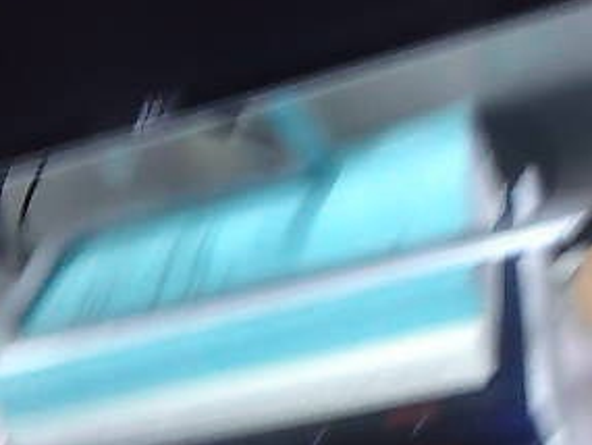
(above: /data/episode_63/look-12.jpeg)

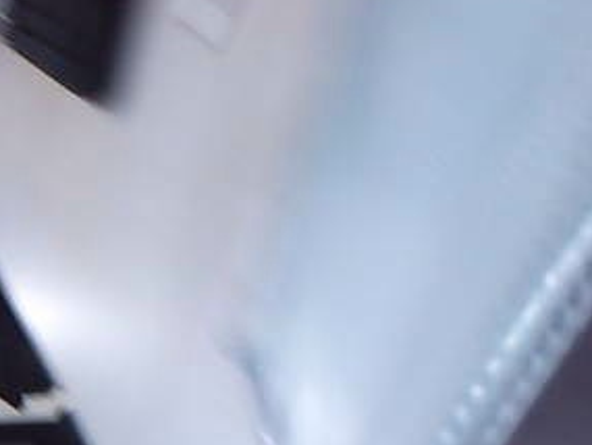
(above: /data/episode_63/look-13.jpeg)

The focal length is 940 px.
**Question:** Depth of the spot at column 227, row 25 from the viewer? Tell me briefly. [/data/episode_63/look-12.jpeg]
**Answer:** Around 45.0 centimetres.

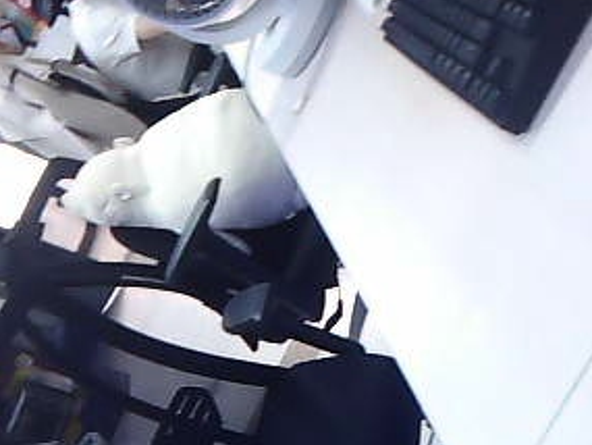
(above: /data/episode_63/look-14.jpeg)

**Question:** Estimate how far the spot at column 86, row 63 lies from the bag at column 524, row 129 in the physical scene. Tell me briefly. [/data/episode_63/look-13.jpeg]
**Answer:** approx 44.3 centimetres

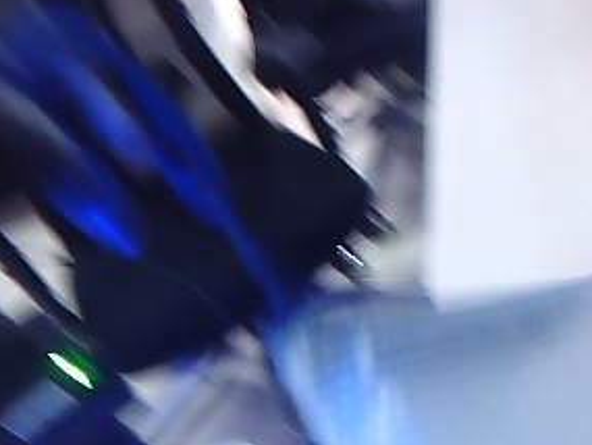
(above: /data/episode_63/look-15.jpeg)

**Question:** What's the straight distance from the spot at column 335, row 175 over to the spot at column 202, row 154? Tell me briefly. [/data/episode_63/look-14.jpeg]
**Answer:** roughly 105.9 centimetres

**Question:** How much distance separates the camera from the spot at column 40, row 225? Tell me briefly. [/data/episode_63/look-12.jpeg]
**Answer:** 67.2 centimetres.

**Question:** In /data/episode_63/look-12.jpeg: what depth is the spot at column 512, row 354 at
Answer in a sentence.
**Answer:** The spot at column 512, row 354 sits about 42.6 centimetres away.

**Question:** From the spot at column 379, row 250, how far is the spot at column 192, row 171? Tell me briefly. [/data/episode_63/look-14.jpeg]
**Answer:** roughly 127.4 centimetres

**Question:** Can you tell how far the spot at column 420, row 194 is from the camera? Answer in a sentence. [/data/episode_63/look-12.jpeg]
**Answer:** The spot at column 420, row 194 sits about 49.3 centimetres away.

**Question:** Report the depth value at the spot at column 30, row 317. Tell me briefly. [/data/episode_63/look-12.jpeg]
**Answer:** Somewhere near 52.8 centimetres.

